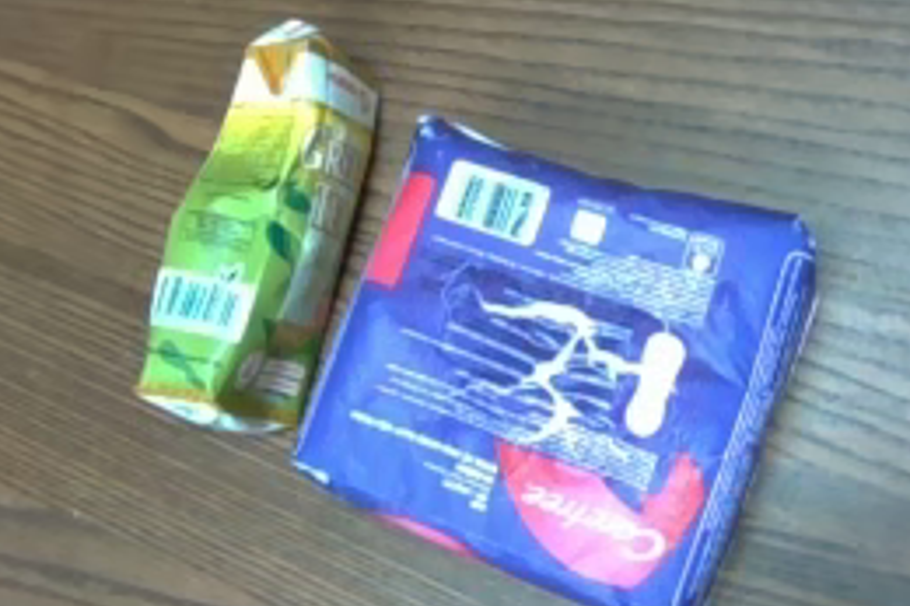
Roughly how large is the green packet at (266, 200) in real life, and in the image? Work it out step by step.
Real span ≈ 13.9 cm
Edge pixels: (209, 426), (311, 29)
Span in pixels = √((311 − 209)² + (426 − 29)²) = 410 px
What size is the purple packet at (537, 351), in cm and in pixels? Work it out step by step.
Real span ≈ 12.5 cm
Edge pixels: (363, 285), (762, 437)
Span in pixels = √((762 − 363)² + (437 − 285)²) = 427 px
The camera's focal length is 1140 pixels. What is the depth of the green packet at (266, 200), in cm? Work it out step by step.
Distance = focal length × real span ÷ span in pixels = 1140 × 13.9 ÷ 410 = 38.6 cm
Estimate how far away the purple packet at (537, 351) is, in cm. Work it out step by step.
Distance = focal length × real span ÷ span in pixels = 1140 × 12.5 ÷ 427 = 33.4 cm
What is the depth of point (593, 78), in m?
0.41
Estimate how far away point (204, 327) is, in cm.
37.2
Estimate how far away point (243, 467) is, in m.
0.42
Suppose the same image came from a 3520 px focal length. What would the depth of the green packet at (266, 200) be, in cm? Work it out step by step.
Distance = focal length × real span ÷ span in pixels = 3520 × 13.9 ÷ 410 = 119.3 cm
